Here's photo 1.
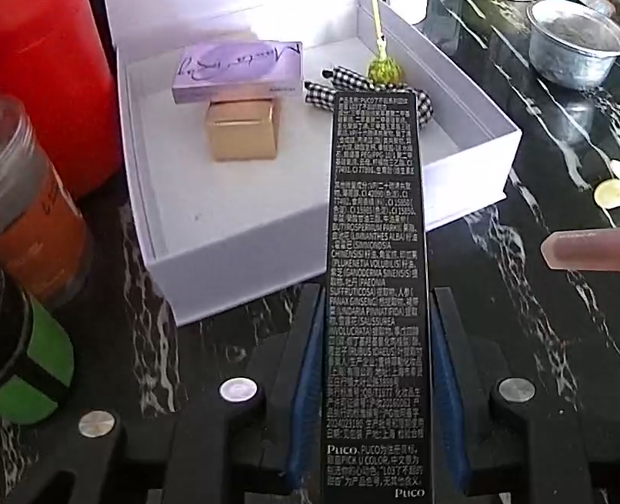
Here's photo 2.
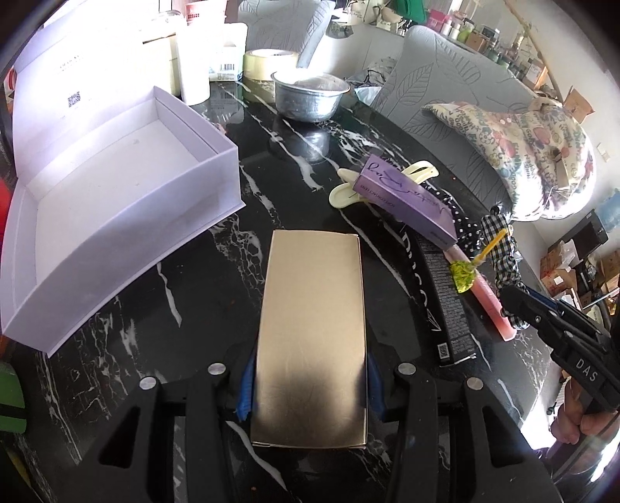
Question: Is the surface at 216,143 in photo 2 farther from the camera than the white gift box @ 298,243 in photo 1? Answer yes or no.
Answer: no

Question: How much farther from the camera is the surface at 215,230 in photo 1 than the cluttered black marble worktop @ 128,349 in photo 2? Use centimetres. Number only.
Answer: 17.6

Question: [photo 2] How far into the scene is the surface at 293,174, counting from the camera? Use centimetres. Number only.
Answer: 21.0

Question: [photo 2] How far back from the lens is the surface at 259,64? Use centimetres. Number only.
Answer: 30.2

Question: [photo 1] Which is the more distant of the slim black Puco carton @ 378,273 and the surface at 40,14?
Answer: surface at 40,14

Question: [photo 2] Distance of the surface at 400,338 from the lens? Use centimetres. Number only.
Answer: 15.1

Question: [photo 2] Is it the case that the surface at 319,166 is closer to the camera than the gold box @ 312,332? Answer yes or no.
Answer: no

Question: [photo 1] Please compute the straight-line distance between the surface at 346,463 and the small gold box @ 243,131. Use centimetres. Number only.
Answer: 24.1

